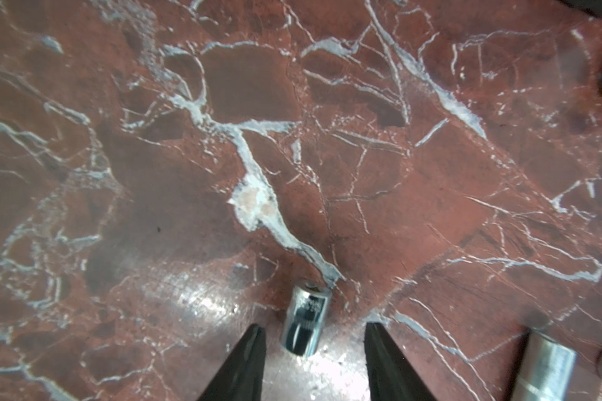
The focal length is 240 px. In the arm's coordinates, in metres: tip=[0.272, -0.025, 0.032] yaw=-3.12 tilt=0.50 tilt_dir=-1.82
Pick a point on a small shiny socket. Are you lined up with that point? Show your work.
Small shiny socket: at (306, 319)
Going straight down, the gripper lands at: (311, 323)
Error right in the picture ≈ -0.002 m
Error up in the picture ≈ 0.002 m
Picture right, in the arm's axes = (cos(yaw), sin(yaw)) = (cos(-3.12), sin(-3.12)) = (-1.000, -0.022)
Picture up, in the arm's axes = (-sin(yaw), cos(yaw)) = (0.022, -1.000)
Move = error right × picture right + error up × picture up = -0.002 × (-1.000, -0.022) + 0.002 × (0.022, -1.000) = (0.002, -0.002) m
Target = tip + move = (0.272, -0.025) + (0.002, -0.002) = (0.274, -0.027) m
Distance to move = √(0.002² + (-0.002)²) = 0.003 m
Lined up (within 0.02 m)? 0.003 < 0.02, so yes
